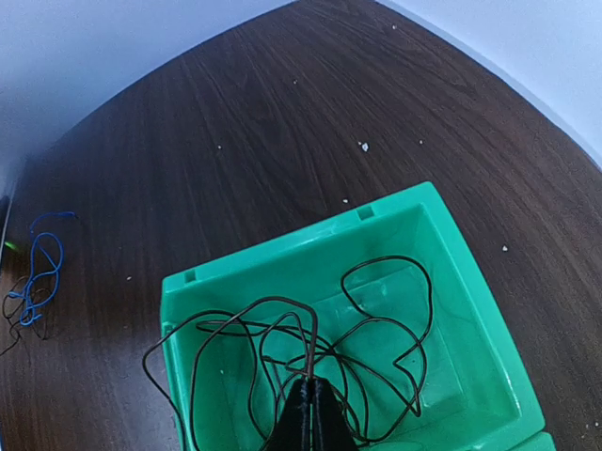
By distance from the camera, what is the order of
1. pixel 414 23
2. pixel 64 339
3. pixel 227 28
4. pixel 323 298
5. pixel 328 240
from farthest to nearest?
pixel 227 28 > pixel 414 23 > pixel 64 339 > pixel 323 298 > pixel 328 240

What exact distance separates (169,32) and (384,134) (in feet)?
1.432

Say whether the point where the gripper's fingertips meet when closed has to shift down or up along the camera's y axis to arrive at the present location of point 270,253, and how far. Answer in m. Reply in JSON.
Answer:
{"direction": "up", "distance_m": 0.041}

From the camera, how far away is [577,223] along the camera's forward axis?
0.599ft

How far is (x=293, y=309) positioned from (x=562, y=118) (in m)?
0.304

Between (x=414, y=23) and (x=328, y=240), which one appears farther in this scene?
(x=414, y=23)

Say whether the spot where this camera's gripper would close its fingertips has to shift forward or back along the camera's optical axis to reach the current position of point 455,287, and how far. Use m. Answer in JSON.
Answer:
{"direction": "forward", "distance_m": 0.032}

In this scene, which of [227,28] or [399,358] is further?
[227,28]

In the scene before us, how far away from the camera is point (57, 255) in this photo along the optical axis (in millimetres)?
298

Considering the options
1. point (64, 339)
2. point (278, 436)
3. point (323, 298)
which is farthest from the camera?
point (64, 339)

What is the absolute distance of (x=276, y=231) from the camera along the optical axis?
24.2cm

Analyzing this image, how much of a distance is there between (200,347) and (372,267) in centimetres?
11.5

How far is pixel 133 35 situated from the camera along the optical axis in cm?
42.1

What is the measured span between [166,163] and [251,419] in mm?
260

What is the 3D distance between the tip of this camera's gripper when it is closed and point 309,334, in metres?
0.100

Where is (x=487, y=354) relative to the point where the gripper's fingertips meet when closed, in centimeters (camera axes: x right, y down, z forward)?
(7.0, -0.3, 1.2)

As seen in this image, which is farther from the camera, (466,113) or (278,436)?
(466,113)

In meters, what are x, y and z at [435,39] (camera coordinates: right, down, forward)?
(0.156, -0.221, 0.319)

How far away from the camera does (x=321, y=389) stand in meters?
0.081

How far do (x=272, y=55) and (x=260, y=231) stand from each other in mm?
253

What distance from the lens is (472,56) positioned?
30.4cm

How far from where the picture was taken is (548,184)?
203mm

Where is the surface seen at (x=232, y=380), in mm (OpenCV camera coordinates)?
(-49, 105, 193)

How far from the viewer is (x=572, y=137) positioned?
0.710 feet

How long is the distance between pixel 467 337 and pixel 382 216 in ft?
0.222

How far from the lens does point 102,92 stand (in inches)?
18.39

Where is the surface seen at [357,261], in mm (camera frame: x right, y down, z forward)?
(28, 20, 167)
